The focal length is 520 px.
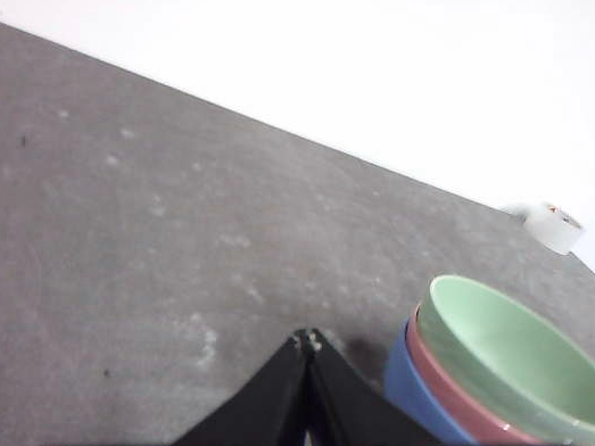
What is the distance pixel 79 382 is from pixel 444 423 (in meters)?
0.22

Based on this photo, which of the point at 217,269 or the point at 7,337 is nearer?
the point at 7,337

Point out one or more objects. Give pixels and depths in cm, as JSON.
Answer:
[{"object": "red bowl", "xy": [460, 401], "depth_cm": 30.5}, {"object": "green bowl", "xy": [520, 361], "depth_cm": 41.7}]

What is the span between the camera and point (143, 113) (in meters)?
0.66

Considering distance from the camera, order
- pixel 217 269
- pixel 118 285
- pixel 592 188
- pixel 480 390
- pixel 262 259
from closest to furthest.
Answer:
pixel 480 390
pixel 118 285
pixel 217 269
pixel 262 259
pixel 592 188

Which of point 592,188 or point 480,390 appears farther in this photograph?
point 592,188

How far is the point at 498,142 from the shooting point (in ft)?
3.28

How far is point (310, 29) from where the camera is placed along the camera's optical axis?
779 mm

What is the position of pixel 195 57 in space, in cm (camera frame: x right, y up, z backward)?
(-14.7, 23.7, -75.5)

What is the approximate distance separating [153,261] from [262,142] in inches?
14.83

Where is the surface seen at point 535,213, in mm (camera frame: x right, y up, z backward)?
(515, 21, -1116)

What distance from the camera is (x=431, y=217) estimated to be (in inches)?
33.95

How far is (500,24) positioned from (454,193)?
328 mm

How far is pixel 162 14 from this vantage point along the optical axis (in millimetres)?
712

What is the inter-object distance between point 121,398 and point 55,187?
21.9 cm

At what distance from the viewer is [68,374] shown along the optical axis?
12.05 inches

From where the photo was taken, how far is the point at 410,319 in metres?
0.36

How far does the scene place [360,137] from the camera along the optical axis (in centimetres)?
90.9
